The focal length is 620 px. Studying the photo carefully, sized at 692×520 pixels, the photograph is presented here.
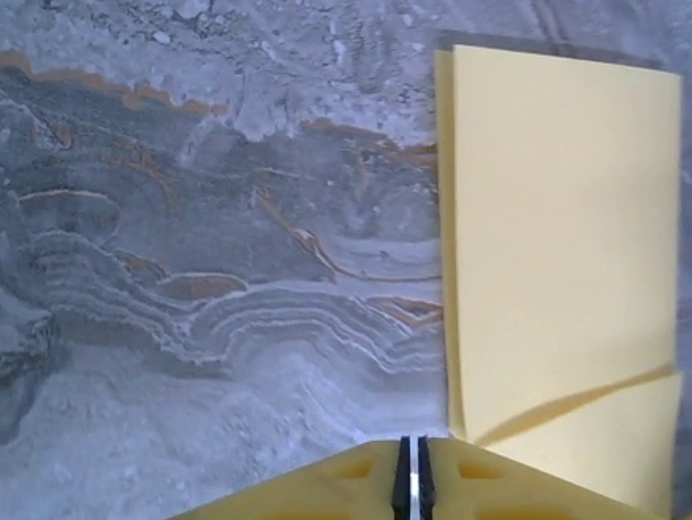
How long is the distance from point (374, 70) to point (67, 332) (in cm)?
8.6

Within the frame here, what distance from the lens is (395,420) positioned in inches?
6.05

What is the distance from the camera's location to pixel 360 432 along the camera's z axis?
149 mm

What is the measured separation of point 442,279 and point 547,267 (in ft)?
0.124

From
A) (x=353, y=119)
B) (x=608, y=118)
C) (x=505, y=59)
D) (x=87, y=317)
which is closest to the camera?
(x=87, y=317)

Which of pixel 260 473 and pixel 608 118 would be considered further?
pixel 608 118

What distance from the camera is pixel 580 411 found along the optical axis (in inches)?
7.27

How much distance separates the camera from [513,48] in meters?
0.165

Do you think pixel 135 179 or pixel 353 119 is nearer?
pixel 135 179

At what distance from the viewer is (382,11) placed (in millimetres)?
146

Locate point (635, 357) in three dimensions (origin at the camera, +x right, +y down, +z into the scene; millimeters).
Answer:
(95, 32, 197)

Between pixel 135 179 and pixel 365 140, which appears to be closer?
pixel 135 179

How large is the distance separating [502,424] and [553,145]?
0.080m

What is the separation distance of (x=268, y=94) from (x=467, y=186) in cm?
5.7

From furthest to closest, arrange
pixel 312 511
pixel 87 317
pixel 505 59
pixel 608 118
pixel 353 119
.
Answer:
1. pixel 608 118
2. pixel 505 59
3. pixel 353 119
4. pixel 87 317
5. pixel 312 511

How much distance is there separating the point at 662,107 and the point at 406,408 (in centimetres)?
13.4

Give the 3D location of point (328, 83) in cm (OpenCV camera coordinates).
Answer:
(-0.4, -4.0, 14.0)

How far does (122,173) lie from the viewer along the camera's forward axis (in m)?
0.121

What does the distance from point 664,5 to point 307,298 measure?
6.25 inches

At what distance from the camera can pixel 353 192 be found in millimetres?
145

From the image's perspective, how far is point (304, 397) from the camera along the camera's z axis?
0.142m

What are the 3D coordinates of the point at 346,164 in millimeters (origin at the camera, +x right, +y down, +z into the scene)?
(0, -22, 143)

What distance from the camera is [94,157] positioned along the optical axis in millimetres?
119
